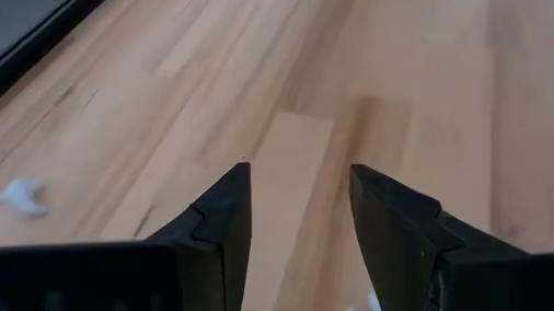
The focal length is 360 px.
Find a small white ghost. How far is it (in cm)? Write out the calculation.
Pixel: (19, 195)
Edge pixels: (18, 210), (30, 179)
Span in pixels = sqrt((30 - 18)^2 + (210 - 179)^2) = 33 px
Physical span ≈ 2.2 cm
Distance = focal length * physical span / span in pixels = 360 * 2.2 / 33 = 24.0 cm
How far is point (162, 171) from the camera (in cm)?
23.4
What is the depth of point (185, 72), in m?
0.30
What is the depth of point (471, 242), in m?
0.06
